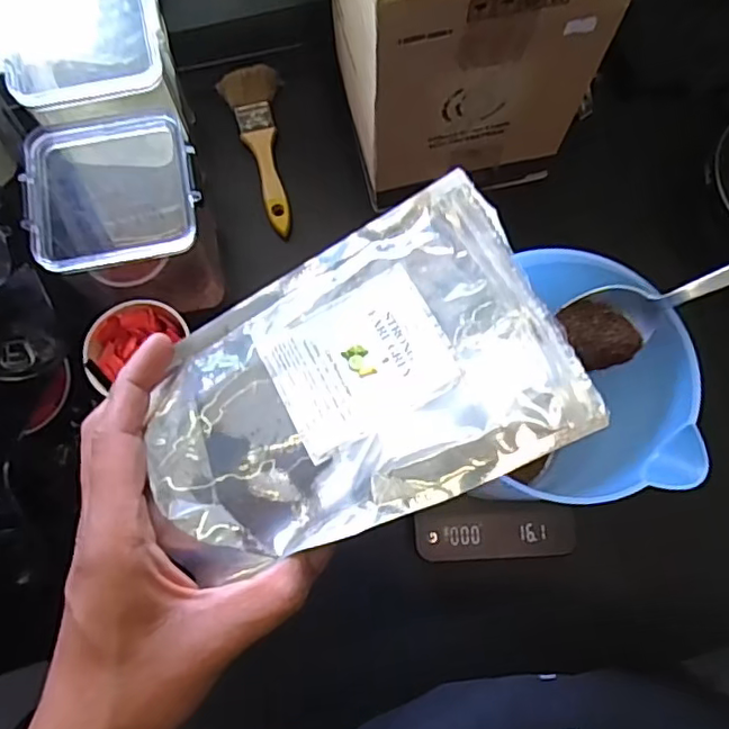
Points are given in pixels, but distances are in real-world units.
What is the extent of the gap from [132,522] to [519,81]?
1.295 feet

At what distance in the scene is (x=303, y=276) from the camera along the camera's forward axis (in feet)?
0.940

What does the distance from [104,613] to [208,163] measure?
1.601ft

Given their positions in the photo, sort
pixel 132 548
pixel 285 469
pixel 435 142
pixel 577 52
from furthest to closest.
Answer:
1. pixel 435 142
2. pixel 577 52
3. pixel 285 469
4. pixel 132 548

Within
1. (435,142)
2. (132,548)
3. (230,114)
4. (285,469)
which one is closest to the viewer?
(132,548)

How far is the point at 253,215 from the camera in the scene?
65.0 cm

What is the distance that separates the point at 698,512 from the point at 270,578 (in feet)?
1.434

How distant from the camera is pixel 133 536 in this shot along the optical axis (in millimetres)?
245

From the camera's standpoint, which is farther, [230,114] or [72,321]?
[230,114]

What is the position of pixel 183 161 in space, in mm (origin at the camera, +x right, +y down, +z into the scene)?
(-122, -137, 433)

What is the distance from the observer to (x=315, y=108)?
641 mm

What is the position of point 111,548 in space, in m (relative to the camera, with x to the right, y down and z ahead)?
(-0.095, 0.069, 0.241)

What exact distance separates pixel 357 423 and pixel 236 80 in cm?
47.6

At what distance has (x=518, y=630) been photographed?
0.539 m

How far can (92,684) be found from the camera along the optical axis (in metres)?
0.239

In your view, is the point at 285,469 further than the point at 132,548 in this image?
Yes

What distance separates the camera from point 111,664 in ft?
0.785

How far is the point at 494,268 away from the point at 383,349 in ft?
0.195

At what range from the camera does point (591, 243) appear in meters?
0.660

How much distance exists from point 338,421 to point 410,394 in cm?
3.1

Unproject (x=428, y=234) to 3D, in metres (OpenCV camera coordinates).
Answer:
(0.028, -0.057, 0.279)

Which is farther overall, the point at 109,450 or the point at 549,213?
the point at 549,213

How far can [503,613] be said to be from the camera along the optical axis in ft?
1.782
